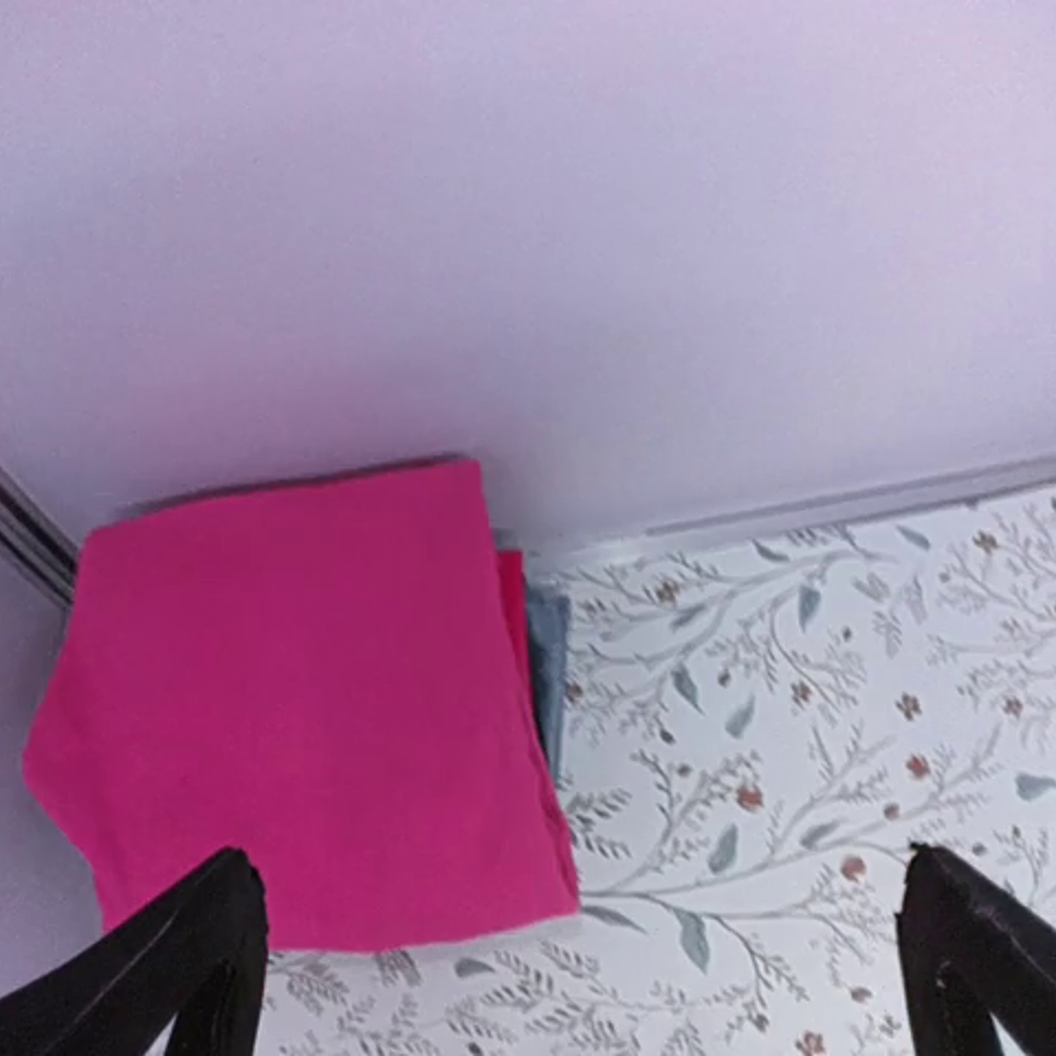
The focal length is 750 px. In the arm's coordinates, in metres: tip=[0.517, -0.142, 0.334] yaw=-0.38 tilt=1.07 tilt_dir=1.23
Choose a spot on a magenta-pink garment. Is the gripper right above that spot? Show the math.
Magenta-pink garment: pixel (302, 705)
Where the gripper would land: (621, 964)
Gap right in the image ~ -0.151 m
Gap up in the image ~ 0.113 m
Image right, in the arm's axes = (cos(yaw), sin(yaw)) = (cos(-0.38), sin(-0.38)) = (0.929, -0.371)
Image up, in the arm's axes = (-sin(yaw), cos(yaw)) = (0.371, 0.929)
Move = gap right * image right + gap up * image up = -0.151 * (0.929, -0.371) + 0.113 * (0.371, 0.929) = (-0.098, 0.161) m
New position = tip + move = (0.517, -0.142) + (-0.098, 0.161) = (0.419, 0.019) m
Length of the move = sqrt((-0.098)**2 + 0.161**2) = 0.188 m
Lined up (within 0.02 m)? 0.188 >= 0.02, so no
